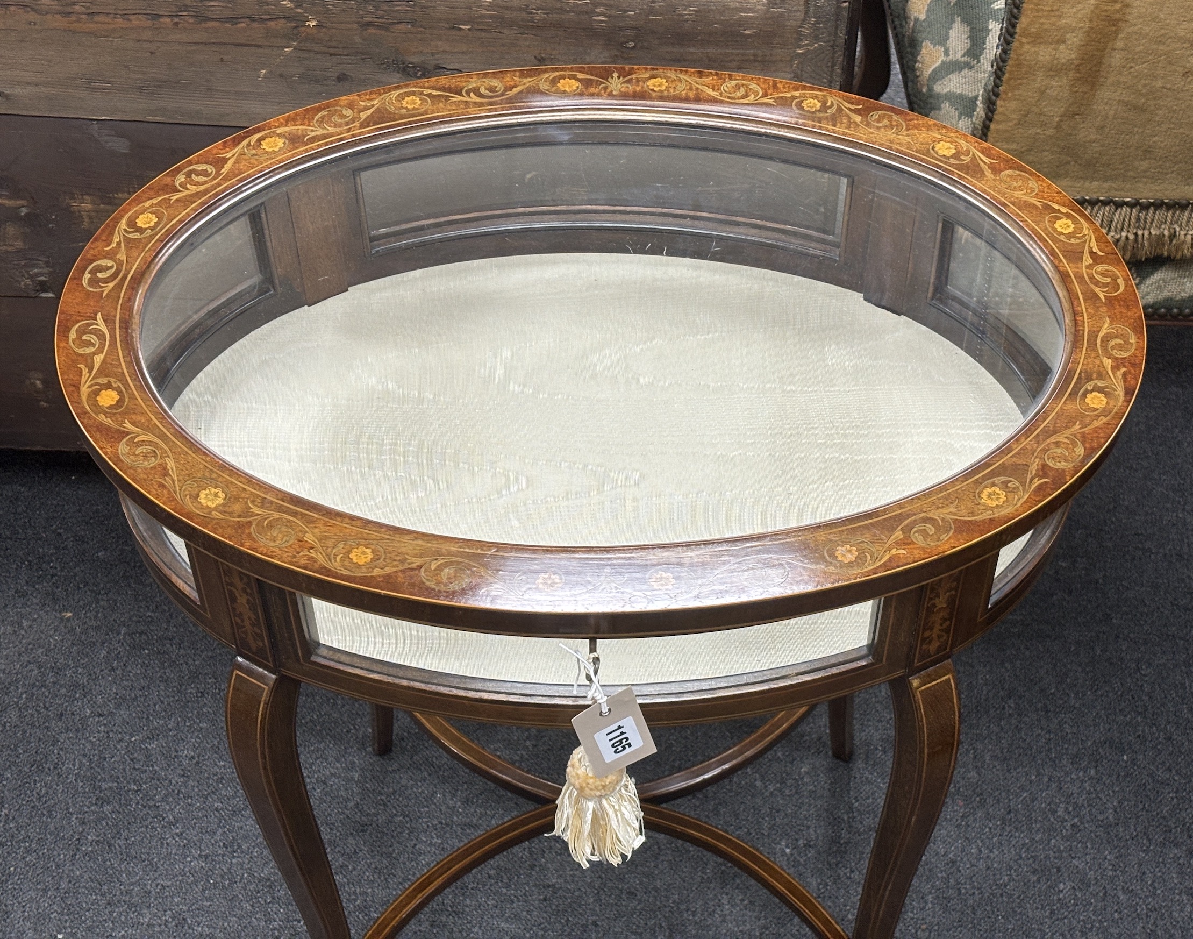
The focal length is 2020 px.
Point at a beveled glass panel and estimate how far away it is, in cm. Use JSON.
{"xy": [600, 335], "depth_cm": 122.8}
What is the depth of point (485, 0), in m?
1.40
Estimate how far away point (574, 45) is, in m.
1.43
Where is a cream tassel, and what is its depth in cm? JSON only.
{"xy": [598, 814], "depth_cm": 104.3}
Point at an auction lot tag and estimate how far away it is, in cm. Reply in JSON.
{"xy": [613, 734], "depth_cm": 98.0}
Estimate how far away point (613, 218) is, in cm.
128.9
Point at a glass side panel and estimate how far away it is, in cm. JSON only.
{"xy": [613, 653], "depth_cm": 103.1}
